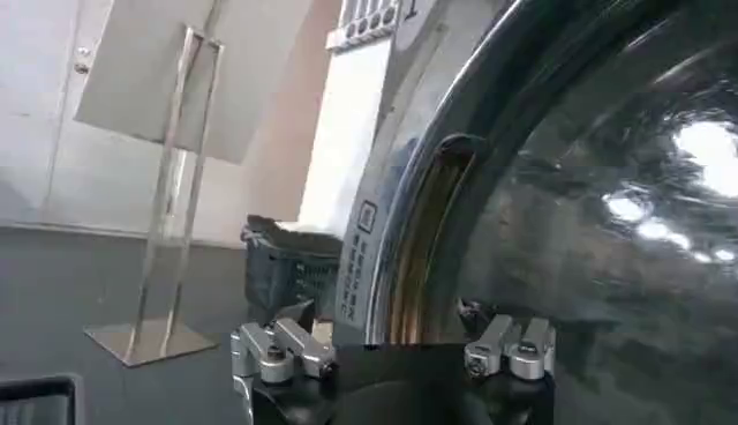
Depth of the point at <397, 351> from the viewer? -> about 15.0 centimetres
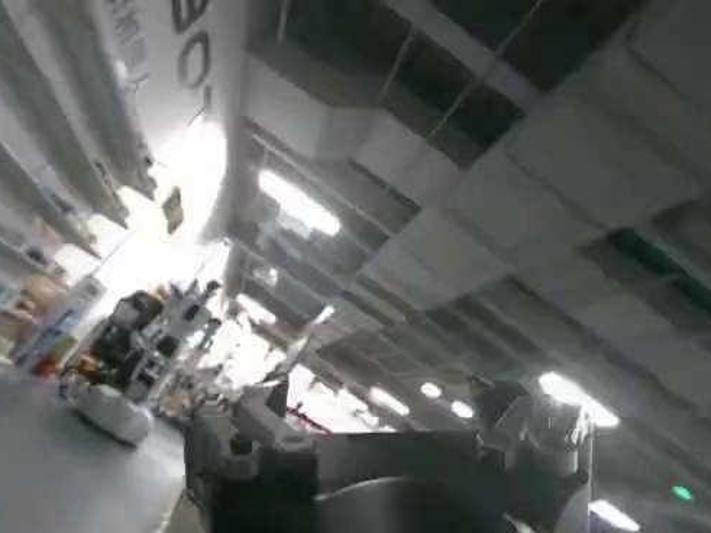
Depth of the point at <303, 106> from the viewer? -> about 490.7 centimetres
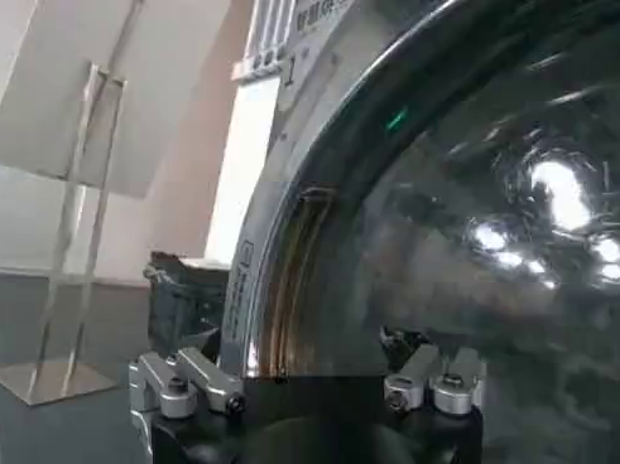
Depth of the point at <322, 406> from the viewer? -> about 13.4 centimetres
